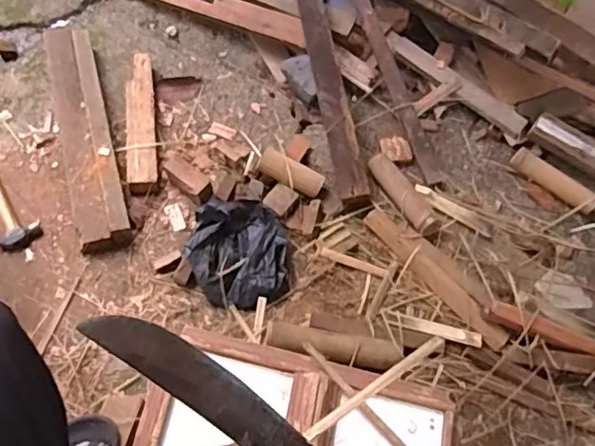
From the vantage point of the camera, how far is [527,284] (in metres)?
1.152

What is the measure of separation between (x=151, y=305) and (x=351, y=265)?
0.390 m

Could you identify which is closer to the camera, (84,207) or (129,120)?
(84,207)

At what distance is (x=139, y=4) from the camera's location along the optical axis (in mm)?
1436

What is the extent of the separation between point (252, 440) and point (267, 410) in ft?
0.068

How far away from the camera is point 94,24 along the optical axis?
138.4 cm

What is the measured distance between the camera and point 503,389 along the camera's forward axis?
1.038 meters

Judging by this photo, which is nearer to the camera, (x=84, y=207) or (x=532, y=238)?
(x=84, y=207)

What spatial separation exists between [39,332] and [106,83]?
578mm

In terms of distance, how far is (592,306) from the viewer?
114.2 centimetres

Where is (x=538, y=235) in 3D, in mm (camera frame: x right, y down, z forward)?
(485, 25, 1195)

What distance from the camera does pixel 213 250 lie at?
108.3cm

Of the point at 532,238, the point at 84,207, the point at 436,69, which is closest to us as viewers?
the point at 84,207

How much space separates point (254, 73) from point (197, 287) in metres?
0.559

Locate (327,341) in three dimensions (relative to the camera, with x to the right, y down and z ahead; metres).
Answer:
(0.051, 0.203, 1.000)

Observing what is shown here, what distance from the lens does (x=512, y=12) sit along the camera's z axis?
1240 mm

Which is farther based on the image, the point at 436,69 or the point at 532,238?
the point at 436,69

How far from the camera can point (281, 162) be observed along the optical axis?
1.170 m

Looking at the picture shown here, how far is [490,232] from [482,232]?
0.109 ft

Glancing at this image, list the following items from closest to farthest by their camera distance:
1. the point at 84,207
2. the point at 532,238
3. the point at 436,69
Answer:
1. the point at 84,207
2. the point at 532,238
3. the point at 436,69

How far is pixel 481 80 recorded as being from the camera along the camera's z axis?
136.9 centimetres

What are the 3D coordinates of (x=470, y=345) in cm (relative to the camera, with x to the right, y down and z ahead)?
(31.3, 22.3, 107.3)

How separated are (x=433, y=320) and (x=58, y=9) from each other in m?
1.159
